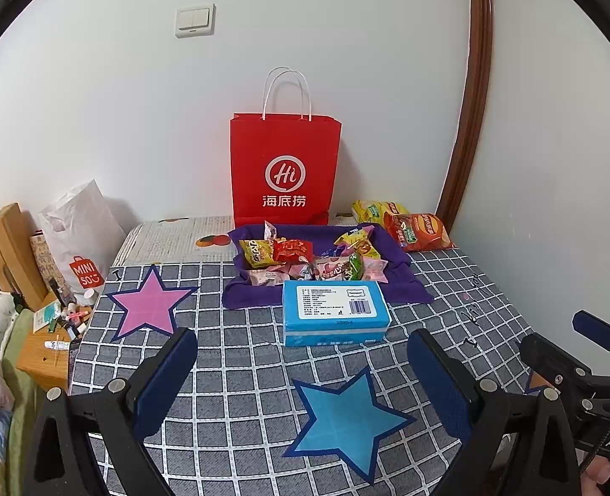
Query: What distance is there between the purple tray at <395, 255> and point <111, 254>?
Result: 27.0 inches
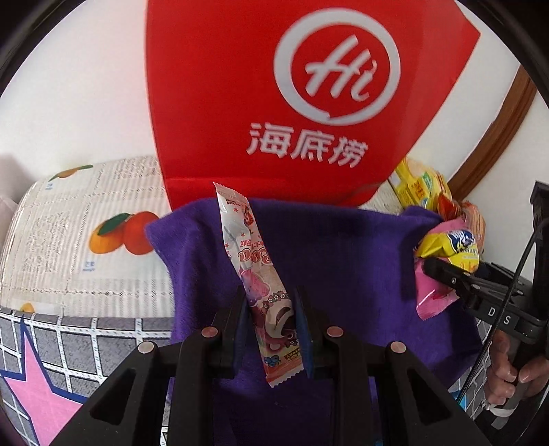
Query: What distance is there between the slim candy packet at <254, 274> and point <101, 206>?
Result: 7.8 inches
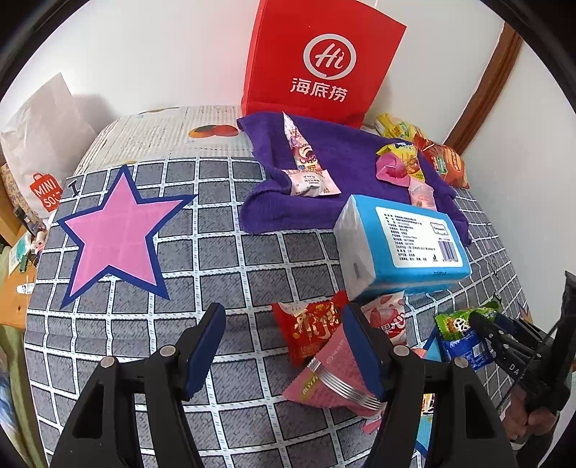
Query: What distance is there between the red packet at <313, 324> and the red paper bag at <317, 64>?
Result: 13.9 inches
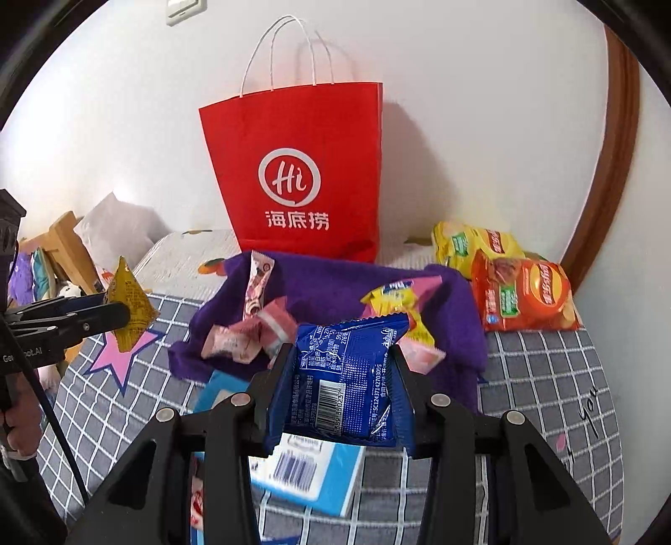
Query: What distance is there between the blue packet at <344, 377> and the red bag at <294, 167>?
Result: 10.6 inches
